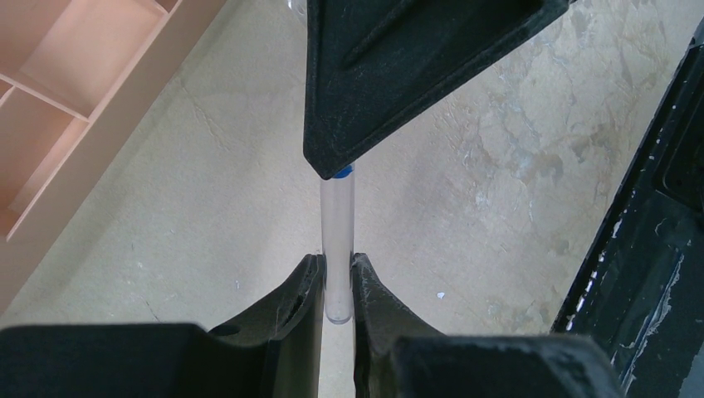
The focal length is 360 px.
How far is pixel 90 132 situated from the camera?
8.20 inches

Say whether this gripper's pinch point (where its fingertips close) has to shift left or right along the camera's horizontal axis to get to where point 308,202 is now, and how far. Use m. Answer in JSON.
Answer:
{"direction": "left", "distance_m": 0.028}

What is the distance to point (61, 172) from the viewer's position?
0.678 feet

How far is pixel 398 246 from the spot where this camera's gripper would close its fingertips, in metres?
0.130

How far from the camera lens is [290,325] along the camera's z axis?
0.076m

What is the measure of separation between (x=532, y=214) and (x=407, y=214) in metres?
0.104

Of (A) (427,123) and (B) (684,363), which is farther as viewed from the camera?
(B) (684,363)

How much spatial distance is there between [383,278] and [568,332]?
16.0 centimetres

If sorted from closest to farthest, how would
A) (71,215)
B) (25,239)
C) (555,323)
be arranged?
(25,239) < (71,215) < (555,323)

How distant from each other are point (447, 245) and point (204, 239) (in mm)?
181

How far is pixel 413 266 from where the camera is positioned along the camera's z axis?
0.274m

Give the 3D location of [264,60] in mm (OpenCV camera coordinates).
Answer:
(-68, -104, 259)

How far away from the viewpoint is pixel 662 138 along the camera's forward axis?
0.297 metres

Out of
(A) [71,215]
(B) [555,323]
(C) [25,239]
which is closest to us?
(C) [25,239]

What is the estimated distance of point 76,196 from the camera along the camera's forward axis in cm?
23.4

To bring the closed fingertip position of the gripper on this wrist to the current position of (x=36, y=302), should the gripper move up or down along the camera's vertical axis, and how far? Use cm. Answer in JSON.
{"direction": "down", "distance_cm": 4.3}

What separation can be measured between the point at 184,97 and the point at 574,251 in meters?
0.325

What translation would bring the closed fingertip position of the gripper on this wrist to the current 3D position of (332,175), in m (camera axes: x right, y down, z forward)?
(-0.001, -0.034, -0.029)

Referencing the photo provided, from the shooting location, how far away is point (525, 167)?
0.934ft

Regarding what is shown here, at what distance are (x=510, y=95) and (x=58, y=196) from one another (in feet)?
1.061

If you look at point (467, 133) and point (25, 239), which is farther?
point (467, 133)

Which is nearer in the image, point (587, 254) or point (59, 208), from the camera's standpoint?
point (59, 208)

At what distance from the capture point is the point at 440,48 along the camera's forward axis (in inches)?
3.51

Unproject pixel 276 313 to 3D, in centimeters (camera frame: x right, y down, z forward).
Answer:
(-1.9, 2.6, 8.3)

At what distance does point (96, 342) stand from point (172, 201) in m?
0.245

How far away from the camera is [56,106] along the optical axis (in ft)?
0.645

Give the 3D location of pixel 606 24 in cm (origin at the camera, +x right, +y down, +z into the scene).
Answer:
(20.7, -14.8, 29.3)
